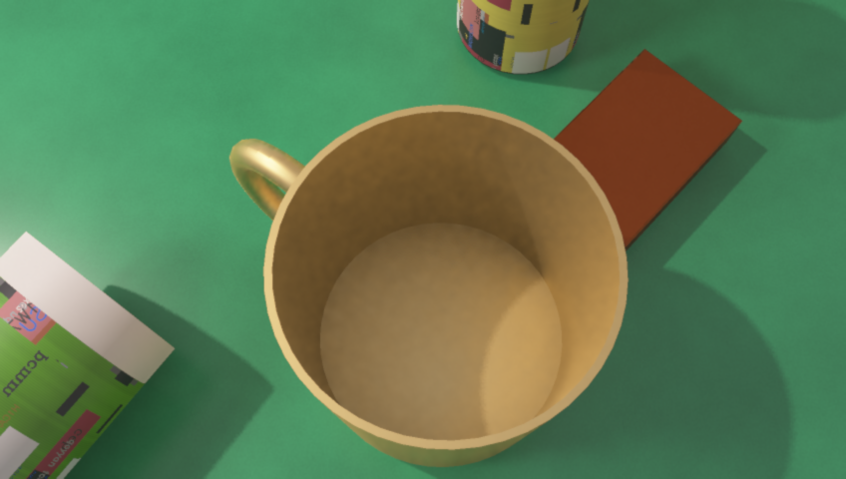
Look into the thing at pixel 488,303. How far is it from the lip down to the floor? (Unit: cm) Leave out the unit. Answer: 7.8
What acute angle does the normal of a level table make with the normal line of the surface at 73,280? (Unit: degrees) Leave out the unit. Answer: 13
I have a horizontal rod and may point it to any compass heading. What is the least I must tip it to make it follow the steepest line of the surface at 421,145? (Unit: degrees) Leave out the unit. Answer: 88
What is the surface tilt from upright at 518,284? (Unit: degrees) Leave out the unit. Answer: 90
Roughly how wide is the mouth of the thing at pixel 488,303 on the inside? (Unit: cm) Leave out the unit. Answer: 9.4
